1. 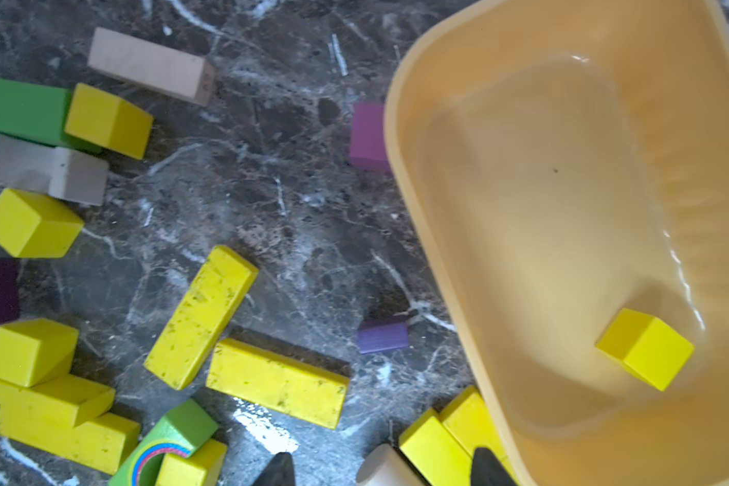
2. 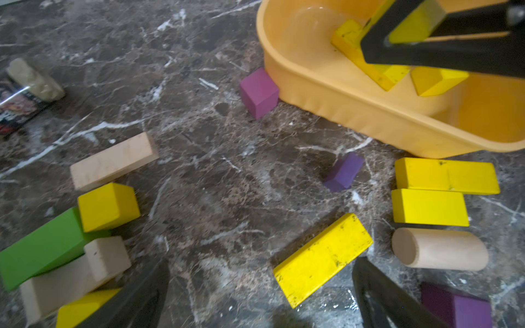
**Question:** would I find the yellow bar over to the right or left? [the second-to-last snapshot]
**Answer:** Left.

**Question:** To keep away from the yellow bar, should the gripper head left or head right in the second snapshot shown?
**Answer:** Left.

